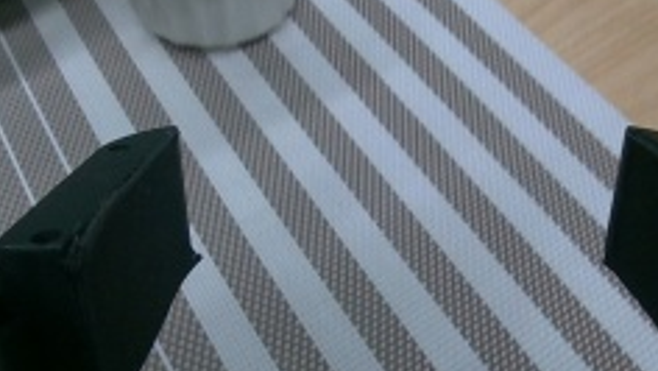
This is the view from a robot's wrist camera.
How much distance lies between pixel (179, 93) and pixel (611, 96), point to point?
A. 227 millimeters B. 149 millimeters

B

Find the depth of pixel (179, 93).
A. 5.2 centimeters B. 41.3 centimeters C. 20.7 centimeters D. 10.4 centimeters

C

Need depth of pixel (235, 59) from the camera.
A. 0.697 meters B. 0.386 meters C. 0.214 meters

C

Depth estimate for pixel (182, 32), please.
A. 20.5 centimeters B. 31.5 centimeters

A

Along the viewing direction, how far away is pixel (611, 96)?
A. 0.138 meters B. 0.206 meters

B

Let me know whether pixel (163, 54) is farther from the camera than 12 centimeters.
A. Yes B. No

A

